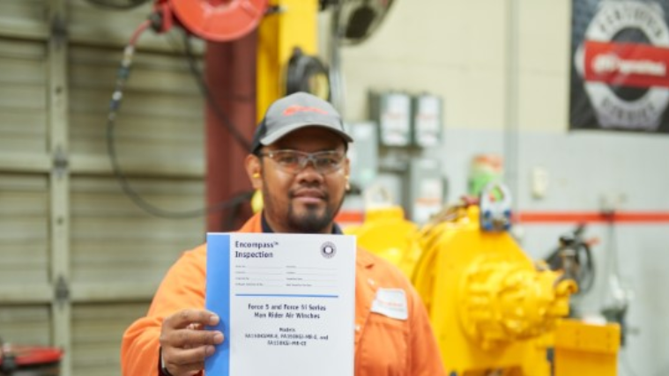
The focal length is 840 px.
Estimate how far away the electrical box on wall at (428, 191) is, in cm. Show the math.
Edge pixels: (424, 157), (422, 224)
Actual size ≈ 37.5 cm
Size in the image = √((424 - 422)² + (224 - 157)²) = 67 px
Distance from the camera = focal length · actual size / size in the image = 840 · 37.5 / 67 = 470.1 cm
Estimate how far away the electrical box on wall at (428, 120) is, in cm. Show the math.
Edge pixels: (427, 93), (427, 147)
Actual size ≈ 30.7 cm
Size in the image = 147 - 93 = 54 px
Distance from the camera = focal length · actual size / size in the image = 840 · 30.7 / 54 = 477.6 cm
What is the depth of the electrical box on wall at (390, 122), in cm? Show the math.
Edge pixels: (390, 91), (390, 146)
Actual size ≈ 30.7 cm
Size in the image = 146 - 91 = 55 px
Distance from the camera = focal length · actual size / size in the image = 840 · 30.7 / 55 = 468.9 cm
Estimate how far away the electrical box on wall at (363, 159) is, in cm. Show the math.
Edge pixels: (357, 122), (363, 189)
Actual size ≈ 36.3 cm
Size in the image = √((363 - 357)² + (189 - 122)²) = 67 px
Distance from the camera = focal length · actual size / size in the image = 840 · 36.3 / 67 = 455.1 cm
